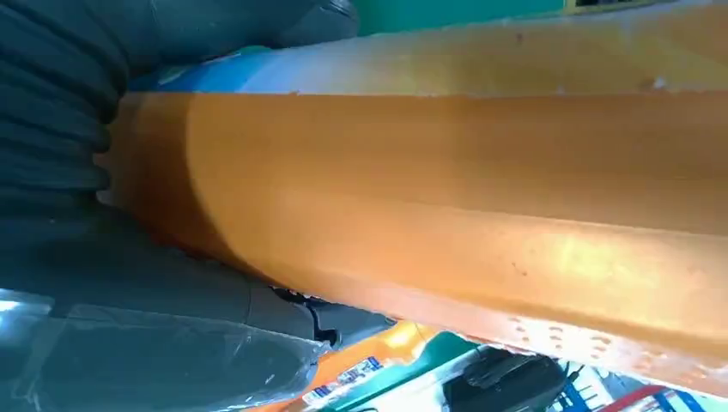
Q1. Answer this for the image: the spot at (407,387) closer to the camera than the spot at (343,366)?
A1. No.

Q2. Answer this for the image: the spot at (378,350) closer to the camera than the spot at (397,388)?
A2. Yes.

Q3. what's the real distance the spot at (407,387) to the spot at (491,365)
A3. 20.5 cm.

